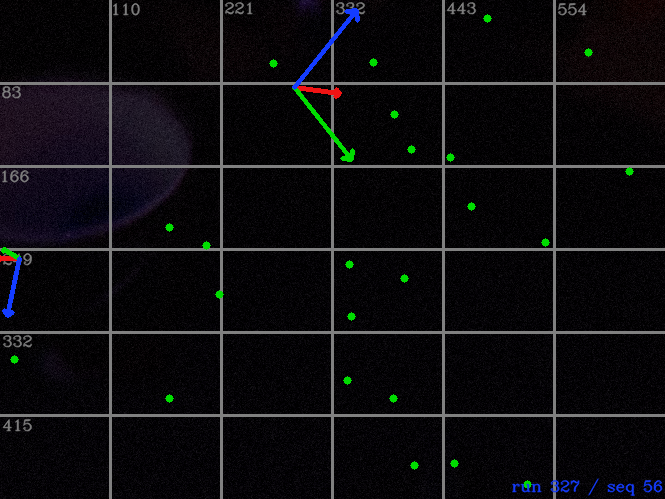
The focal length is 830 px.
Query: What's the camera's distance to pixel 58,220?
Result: ~32.5 centimetres
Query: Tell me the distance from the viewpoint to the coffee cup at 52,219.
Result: ~32.3 centimetres
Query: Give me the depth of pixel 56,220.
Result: ~32.5 centimetres
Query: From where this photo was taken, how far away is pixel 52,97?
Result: ~30.5 centimetres
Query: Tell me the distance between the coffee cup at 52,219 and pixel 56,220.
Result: ~0.2 centimetres
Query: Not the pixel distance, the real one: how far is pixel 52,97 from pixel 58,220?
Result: ~4.8 centimetres
